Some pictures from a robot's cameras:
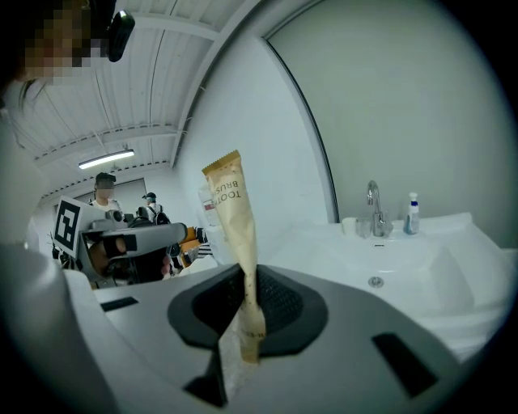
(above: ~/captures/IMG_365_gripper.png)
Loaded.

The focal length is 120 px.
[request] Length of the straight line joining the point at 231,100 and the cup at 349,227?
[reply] distance from the point at 231,100 to the cup at 349,227 is roughly 137.2 cm
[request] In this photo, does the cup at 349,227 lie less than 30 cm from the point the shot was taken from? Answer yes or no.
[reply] no
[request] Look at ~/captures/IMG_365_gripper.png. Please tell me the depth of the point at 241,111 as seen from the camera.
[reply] The distance between the lens and the point at 241,111 is 90.6 cm.
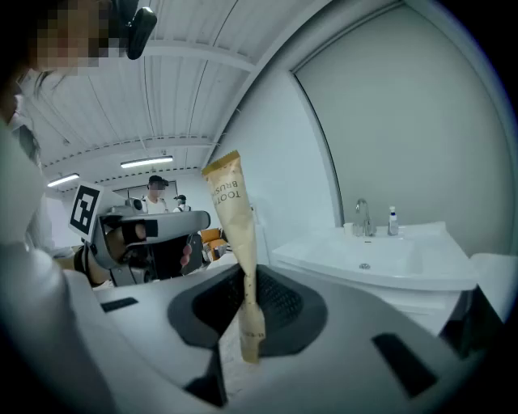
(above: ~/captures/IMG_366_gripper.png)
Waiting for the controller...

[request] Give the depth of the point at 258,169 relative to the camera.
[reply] Judging by eye, the point at 258,169 is 158.8 cm from the camera.
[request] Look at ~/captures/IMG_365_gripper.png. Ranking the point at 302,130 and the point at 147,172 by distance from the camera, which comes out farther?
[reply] In terms of distance to the camera, between the point at 302,130 and the point at 147,172 the larger belongs to the point at 147,172.
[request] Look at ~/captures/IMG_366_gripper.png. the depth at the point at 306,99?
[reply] Measured from the camera, the point at 306,99 is 98.5 cm away.
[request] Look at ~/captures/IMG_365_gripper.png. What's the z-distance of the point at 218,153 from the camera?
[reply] The distance between the lens and the point at 218,153 is 130.2 cm.
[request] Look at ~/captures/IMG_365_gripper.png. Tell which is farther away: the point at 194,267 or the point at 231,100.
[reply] Comparing how far the point at 194,267 and the point at 231,100 are from the camera, the farther is the point at 194,267.
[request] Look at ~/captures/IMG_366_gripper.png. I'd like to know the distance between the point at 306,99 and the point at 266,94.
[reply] A string stretched from the point at 306,99 to the point at 266,94 would measure 53.5 cm.
